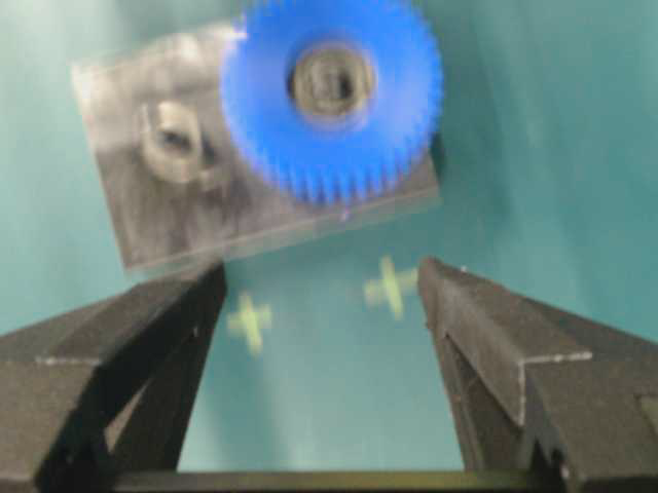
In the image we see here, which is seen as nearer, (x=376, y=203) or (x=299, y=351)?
(x=376, y=203)

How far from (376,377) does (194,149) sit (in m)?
0.14

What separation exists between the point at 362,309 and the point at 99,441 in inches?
9.21

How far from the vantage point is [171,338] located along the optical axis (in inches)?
4.66

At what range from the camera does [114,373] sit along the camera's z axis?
0.10 m

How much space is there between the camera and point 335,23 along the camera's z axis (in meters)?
0.25

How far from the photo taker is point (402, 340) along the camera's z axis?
32.0 centimetres

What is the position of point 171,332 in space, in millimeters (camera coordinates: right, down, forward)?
(-27, 13, 118)

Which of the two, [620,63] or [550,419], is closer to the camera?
[550,419]

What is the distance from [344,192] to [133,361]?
0.16 meters

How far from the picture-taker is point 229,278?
325 mm

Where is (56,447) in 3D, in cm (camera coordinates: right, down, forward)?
(-3.2, 2.3, 7.9)

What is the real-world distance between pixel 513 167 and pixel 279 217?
0.372ft

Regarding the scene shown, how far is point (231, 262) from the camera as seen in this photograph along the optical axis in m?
0.33

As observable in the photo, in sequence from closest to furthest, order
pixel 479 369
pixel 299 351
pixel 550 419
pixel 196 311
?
pixel 550 419
pixel 479 369
pixel 196 311
pixel 299 351

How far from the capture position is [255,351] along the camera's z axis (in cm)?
32.4

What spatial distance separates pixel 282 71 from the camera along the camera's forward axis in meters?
0.25

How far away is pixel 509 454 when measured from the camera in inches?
4.50

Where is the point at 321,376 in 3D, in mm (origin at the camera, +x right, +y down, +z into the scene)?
(-2, 58, 322)

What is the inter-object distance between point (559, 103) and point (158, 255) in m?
0.20

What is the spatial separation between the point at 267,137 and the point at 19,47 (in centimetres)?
16.6

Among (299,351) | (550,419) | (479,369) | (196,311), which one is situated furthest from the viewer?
(299,351)

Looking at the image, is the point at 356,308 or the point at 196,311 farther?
the point at 356,308
